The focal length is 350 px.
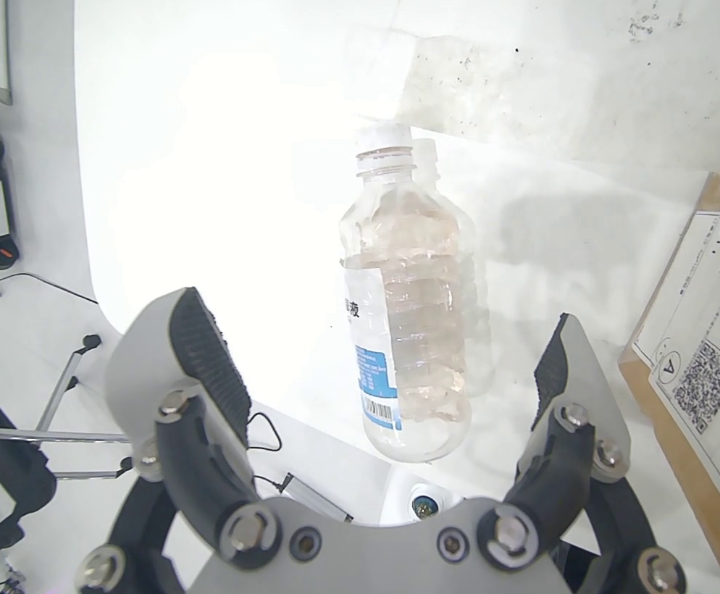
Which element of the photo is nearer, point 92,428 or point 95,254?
point 95,254

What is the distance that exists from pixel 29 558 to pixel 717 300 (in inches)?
173.55

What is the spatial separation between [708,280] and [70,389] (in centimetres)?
227.6

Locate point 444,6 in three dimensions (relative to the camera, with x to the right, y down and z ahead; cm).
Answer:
(4.3, -15.0, 17.1)

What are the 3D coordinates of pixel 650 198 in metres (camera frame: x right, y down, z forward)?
(0.146, -0.050, 0.160)

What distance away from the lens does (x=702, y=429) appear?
104mm

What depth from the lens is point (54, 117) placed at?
3.822ft

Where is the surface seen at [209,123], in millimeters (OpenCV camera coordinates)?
(-107, -123, 250)

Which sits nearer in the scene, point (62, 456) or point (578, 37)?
point (578, 37)

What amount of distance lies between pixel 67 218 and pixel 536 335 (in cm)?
164.9

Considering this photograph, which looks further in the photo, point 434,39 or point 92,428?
point 92,428

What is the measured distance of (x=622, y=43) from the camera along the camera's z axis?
0.14m

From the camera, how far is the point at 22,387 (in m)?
1.96

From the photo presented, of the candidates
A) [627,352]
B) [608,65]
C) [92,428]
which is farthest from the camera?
[92,428]

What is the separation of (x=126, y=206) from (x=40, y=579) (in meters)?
4.26

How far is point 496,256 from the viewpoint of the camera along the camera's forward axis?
200 mm

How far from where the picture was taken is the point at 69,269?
1.39 metres

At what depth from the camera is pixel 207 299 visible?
1.004 ft

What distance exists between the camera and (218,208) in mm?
270

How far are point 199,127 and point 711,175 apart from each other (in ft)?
1.02

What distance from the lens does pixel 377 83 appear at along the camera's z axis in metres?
0.20

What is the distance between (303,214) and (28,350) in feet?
7.46

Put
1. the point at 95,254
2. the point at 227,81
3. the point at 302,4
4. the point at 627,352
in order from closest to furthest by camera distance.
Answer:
the point at 627,352 → the point at 302,4 → the point at 227,81 → the point at 95,254
